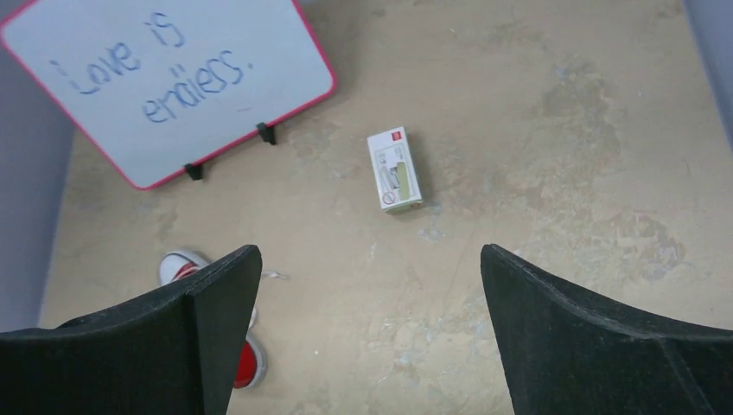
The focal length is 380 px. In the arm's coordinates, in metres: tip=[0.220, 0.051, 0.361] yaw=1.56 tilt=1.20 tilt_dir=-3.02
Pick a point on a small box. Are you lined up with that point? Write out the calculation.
Small box: pixel (392, 166)
Spot straight below the gripper: (461, 299)
Error right in the picture ≈ -0.077 m
Error up in the picture ≈ 0.176 m
Picture right, in the arm's axes = (cos(yaw), sin(yaw)) = (cos(1.56), sin(1.56)) = (0.011, 1.000)
Picture up, in the arm's axes = (-sin(yaw), cos(yaw)) = (-1.000, 0.011)
Move = error right × picture right + error up × picture up = -0.077 × (0.011, 1.000) + 0.176 × (-1.000, 0.011) = (-0.177, -0.075) m
Goal = tip + move = (0.220, 0.051) + (-0.177, -0.075) = (0.043, -0.024) m
Distance to move = √((-0.177)² + (-0.075)²) = 0.192 m
Lined up (within 0.02 m)? 0.192 ≥ 0.02, so no
